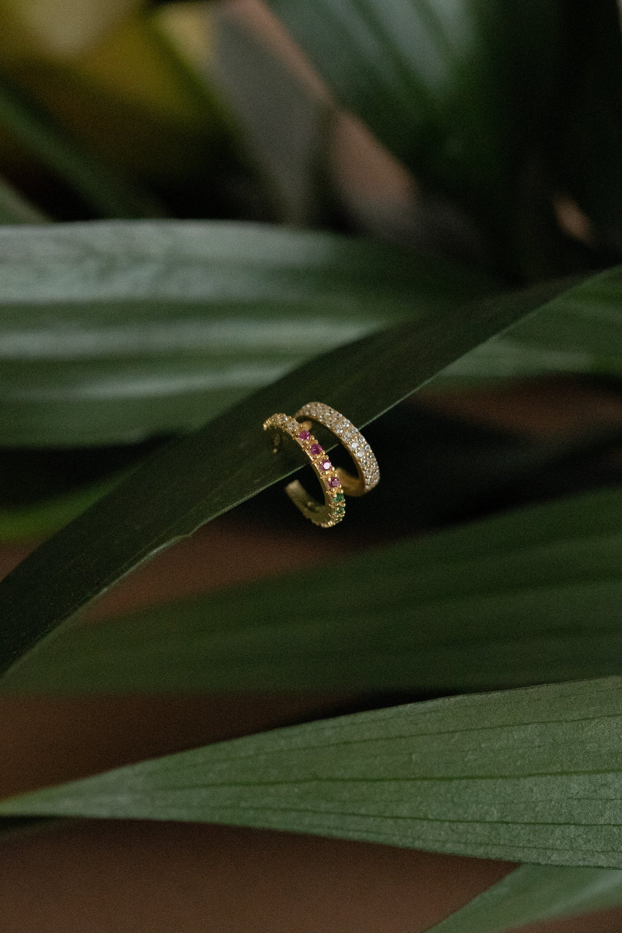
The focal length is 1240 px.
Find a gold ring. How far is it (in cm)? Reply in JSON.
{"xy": [319, 468], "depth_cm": 12.5}
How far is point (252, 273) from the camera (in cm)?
15.0
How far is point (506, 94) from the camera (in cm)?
15.9
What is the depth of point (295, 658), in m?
0.13
